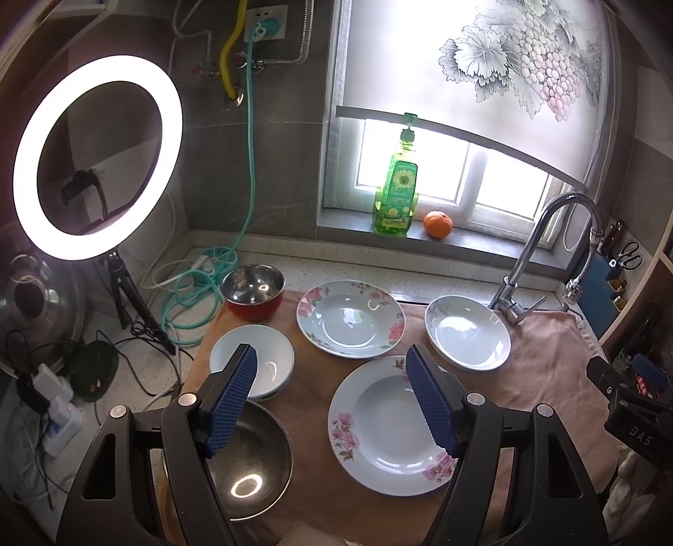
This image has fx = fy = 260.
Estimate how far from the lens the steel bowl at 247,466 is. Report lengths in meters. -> 0.237
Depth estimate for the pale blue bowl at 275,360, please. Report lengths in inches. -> 13.2
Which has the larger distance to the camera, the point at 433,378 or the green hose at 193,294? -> green hose at 193,294
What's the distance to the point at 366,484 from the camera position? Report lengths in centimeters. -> 22.1
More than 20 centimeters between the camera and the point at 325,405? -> yes
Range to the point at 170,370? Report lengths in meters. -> 0.359
